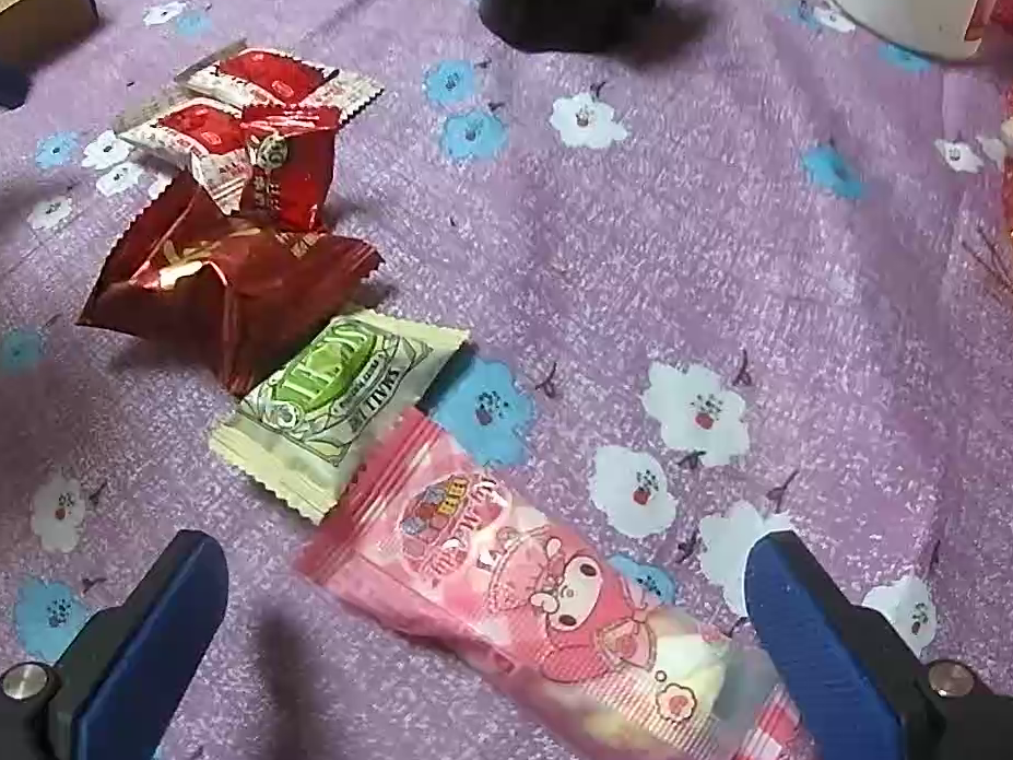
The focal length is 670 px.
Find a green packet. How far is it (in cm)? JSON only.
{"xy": [306, 427], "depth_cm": 12.6}
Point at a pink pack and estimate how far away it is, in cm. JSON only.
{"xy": [434, 545], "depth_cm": 11.8}
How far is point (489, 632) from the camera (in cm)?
10.5
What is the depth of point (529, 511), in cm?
11.9
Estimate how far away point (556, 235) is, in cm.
17.7
